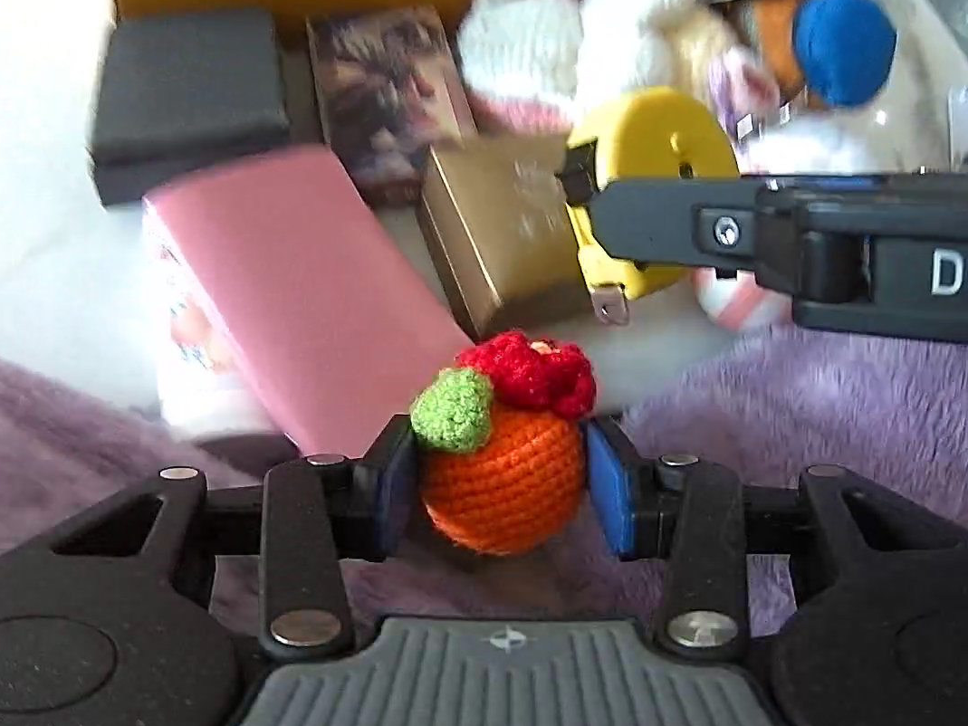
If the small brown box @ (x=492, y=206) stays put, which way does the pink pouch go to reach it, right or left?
right
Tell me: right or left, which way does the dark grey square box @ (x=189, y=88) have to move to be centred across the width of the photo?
right
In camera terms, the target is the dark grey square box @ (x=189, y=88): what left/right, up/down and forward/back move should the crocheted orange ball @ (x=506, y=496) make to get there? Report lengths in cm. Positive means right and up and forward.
[-11.2, 10.9, 8.7]
